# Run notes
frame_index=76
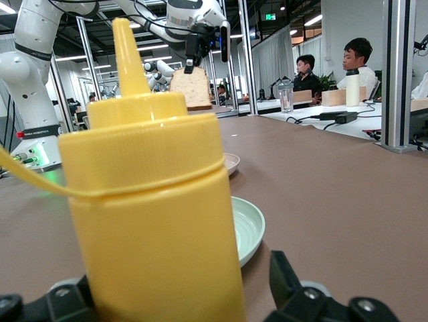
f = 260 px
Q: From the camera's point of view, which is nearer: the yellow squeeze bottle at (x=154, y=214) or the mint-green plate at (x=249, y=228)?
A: yellow squeeze bottle
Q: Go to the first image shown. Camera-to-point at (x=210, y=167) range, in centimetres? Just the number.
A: 9.4
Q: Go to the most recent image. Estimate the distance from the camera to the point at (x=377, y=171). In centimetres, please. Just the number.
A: 46.3
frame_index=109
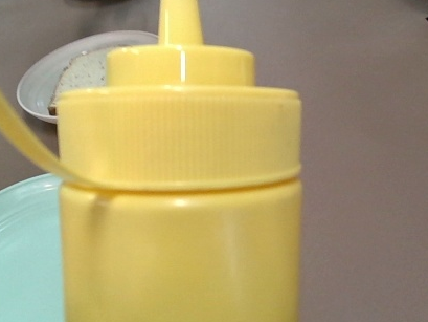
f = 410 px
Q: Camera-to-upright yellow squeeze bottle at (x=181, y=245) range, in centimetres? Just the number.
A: 7.8
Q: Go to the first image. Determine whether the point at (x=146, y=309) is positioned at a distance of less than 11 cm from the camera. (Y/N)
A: Y
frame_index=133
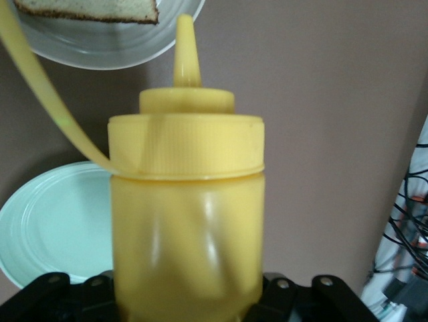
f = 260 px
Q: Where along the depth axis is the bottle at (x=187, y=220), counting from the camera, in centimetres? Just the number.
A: 7.8
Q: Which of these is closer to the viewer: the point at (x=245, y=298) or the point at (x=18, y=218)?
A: point at (x=245, y=298)
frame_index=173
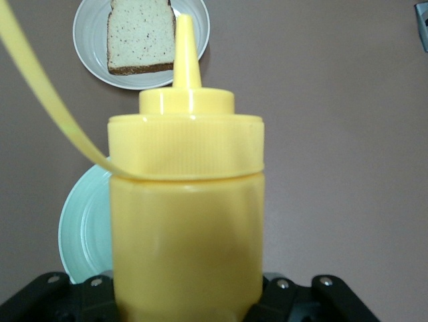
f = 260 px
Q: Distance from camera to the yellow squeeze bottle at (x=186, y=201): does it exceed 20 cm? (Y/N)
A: N
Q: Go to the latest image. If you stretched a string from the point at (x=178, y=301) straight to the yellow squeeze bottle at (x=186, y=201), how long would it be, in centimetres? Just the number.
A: 3.4
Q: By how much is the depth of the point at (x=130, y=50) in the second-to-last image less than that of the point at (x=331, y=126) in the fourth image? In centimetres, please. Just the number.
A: 14.4
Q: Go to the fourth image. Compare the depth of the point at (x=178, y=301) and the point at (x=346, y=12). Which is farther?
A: point at (x=346, y=12)
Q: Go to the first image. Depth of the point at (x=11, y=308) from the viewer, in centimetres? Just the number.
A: 9.6
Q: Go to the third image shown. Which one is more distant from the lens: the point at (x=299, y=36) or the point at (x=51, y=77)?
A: point at (x=299, y=36)
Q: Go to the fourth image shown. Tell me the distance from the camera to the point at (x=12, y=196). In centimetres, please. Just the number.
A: 34.7
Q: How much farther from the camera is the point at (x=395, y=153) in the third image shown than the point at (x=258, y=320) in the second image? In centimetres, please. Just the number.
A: 34.9
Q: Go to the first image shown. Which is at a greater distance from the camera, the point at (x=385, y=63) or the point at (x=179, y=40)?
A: point at (x=179, y=40)
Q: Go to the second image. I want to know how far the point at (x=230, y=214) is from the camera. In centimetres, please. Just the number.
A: 8.0
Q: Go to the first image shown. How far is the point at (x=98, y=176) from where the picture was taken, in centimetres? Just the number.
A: 8.1
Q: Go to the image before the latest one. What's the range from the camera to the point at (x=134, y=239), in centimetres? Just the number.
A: 8.3
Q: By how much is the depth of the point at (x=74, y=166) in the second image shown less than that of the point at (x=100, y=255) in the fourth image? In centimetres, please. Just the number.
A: 24.4
